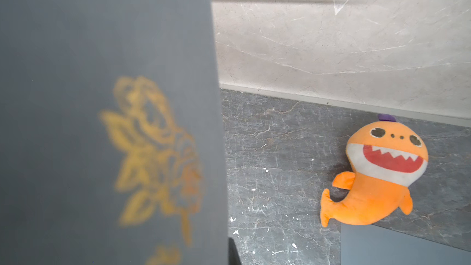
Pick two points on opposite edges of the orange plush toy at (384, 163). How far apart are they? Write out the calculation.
Physical size ≈ 19.3 cm
Edges: (355, 224), (404, 125)
Size in the image = √((404 - 355)² + (224 - 125)²) = 110 px
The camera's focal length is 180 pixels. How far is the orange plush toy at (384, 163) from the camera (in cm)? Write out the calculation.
Depth = focal length · physical size / size in the image = 180 · 19.3 / 110 = 31.6 cm
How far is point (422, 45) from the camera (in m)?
0.353
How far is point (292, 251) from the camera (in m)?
0.340
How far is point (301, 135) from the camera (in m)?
0.453
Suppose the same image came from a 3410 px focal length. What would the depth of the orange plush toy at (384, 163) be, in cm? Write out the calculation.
Depth = focal length · physical size / size in the image = 3410 · 19.3 / 110 = 598.3 cm
